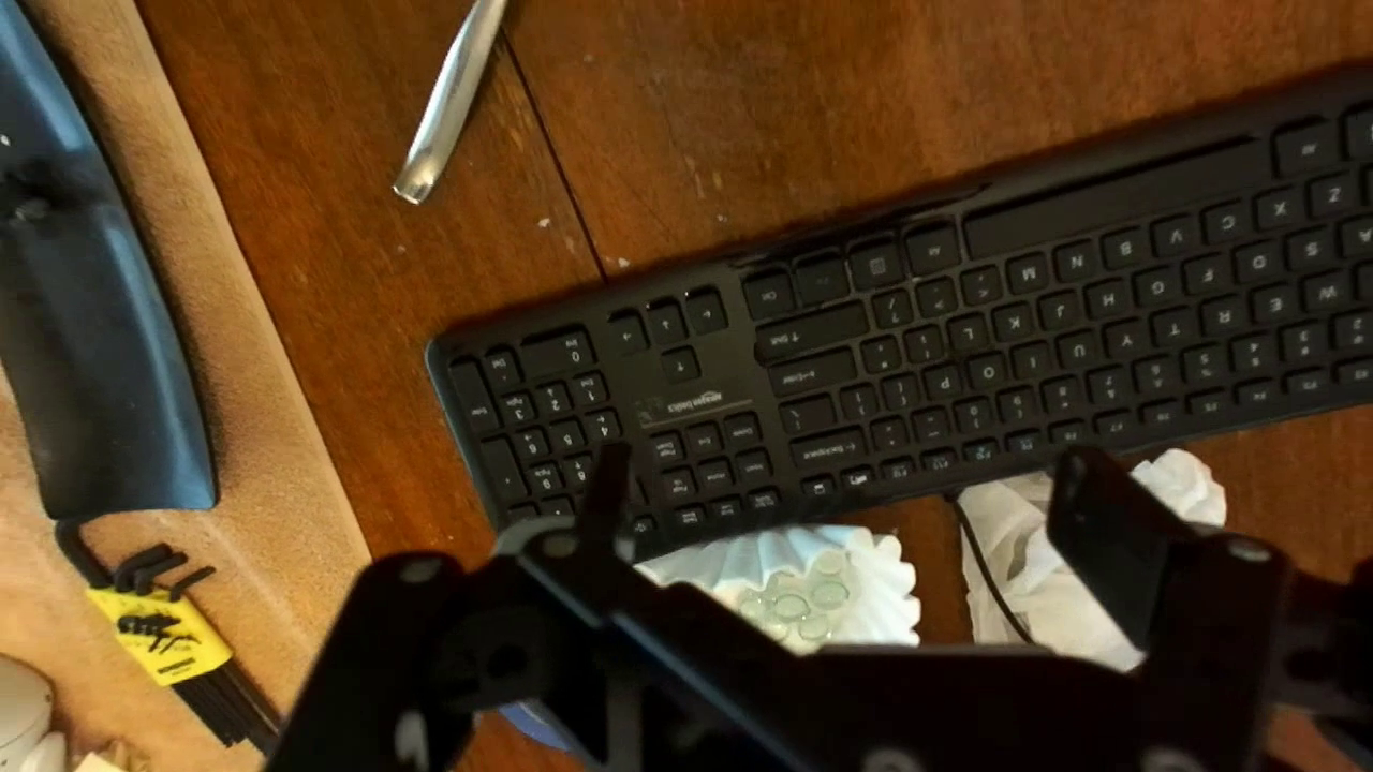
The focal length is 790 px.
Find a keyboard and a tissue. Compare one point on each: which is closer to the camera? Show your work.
Keyboard: pixel (1108, 298), depth ≈ 33.1 cm
Tissue: pixel (1065, 620), depth ≈ 39.4 cm
Compare the depths: 33.1 < 39.4
Closer: keyboard
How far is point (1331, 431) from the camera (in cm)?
36.4
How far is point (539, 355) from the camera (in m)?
0.372
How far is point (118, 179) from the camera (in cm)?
36.4
